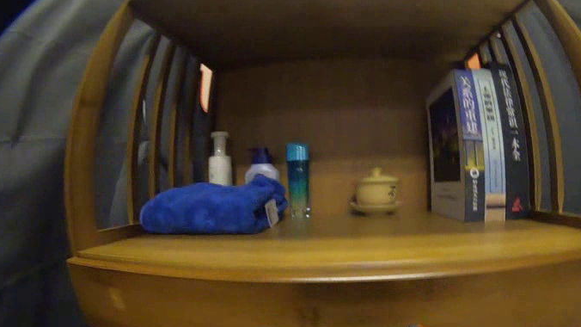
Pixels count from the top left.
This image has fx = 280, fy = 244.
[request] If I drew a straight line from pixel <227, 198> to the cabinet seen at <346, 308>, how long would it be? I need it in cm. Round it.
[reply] Around 25 cm
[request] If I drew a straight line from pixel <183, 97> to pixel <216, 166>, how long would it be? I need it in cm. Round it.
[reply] Around 18 cm
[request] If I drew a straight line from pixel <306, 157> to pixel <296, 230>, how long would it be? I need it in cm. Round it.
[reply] Around 25 cm
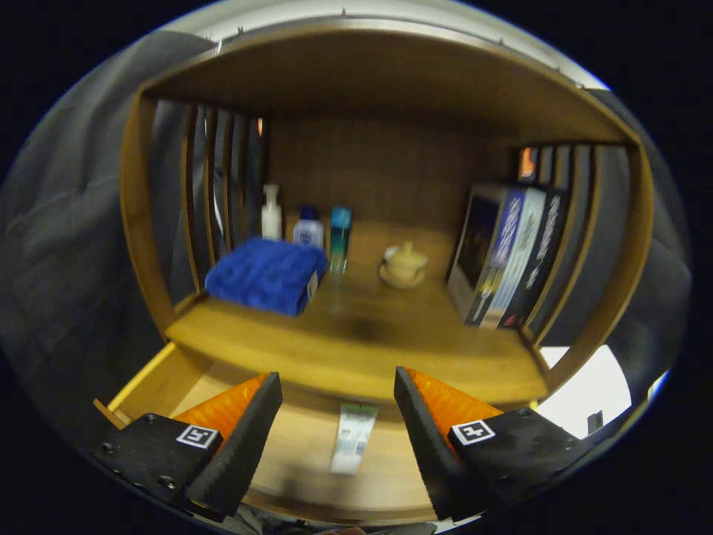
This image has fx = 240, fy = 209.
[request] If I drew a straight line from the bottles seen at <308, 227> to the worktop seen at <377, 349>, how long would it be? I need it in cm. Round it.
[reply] Around 35 cm
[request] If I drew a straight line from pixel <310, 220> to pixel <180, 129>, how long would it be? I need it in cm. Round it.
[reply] Around 92 cm
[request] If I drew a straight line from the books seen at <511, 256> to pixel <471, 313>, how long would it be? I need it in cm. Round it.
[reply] Around 13 cm
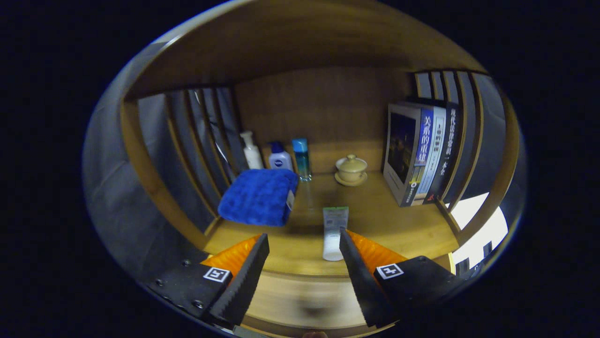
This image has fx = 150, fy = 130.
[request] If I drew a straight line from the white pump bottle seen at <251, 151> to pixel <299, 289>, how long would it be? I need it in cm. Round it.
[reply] Around 44 cm
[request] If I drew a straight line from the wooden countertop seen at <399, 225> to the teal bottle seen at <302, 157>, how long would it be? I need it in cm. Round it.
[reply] Around 34 cm
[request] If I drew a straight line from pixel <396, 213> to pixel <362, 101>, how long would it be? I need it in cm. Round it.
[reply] Around 36 cm
